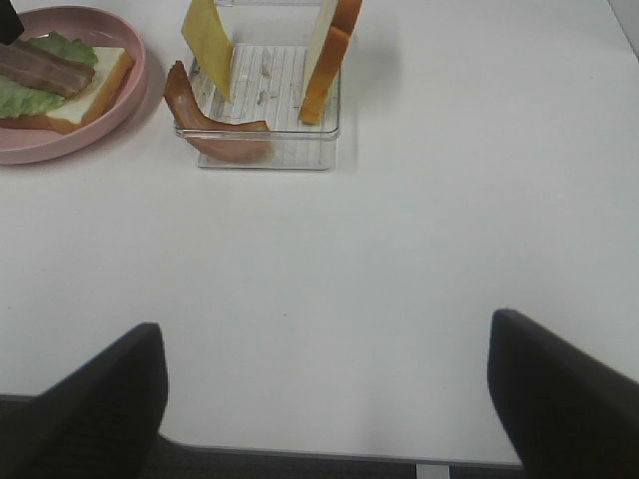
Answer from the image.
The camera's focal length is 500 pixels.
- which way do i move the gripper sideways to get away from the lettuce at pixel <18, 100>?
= right
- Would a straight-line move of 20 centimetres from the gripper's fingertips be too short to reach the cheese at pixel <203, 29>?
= yes
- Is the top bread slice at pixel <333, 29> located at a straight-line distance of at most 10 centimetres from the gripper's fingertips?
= no
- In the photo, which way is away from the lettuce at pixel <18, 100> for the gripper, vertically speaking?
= down
